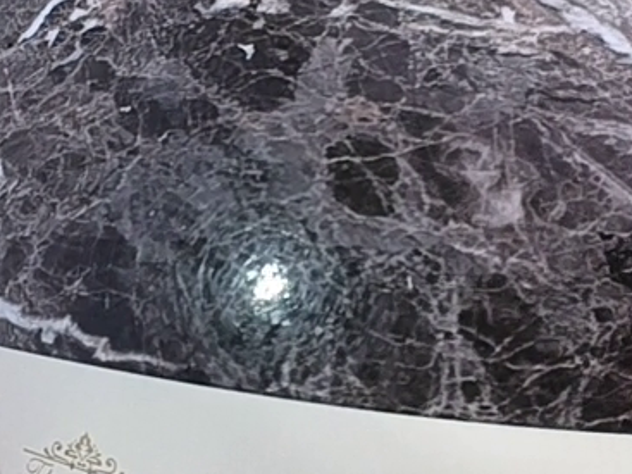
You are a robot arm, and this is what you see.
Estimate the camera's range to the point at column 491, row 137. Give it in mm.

about 115 millimeters

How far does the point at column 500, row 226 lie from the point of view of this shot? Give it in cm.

about 10.8 centimeters

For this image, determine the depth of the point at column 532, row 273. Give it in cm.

about 10.3 centimeters

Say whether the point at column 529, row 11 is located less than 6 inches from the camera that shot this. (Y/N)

Y

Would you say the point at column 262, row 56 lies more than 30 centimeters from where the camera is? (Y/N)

N

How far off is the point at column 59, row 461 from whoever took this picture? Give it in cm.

about 11.6 centimeters

